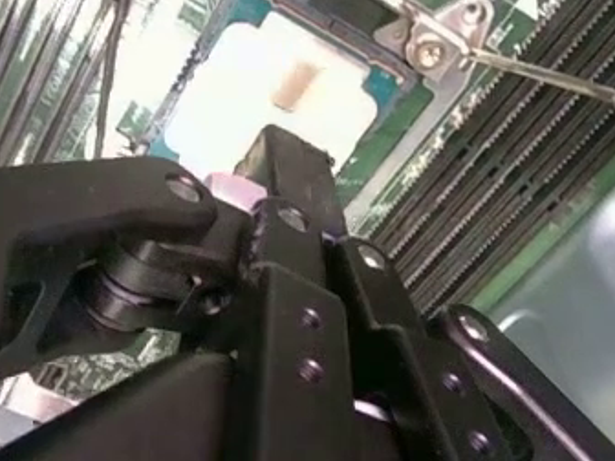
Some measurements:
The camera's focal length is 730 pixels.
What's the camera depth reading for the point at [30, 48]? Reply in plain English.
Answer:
17.6 centimetres.
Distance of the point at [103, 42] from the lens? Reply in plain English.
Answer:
About 17.7 centimetres from the camera.
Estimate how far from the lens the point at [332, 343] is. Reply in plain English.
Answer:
Depth: 9.1 centimetres.
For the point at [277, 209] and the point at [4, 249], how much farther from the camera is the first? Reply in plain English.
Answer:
Depth difference is 4.7 centimetres.
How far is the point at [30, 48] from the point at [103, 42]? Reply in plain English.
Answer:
About 1.9 centimetres, straight-line.
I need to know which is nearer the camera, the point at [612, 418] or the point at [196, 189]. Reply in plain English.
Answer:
The point at [196, 189] sits closer.
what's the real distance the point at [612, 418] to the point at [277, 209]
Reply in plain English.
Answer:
It's about 10.2 centimetres.
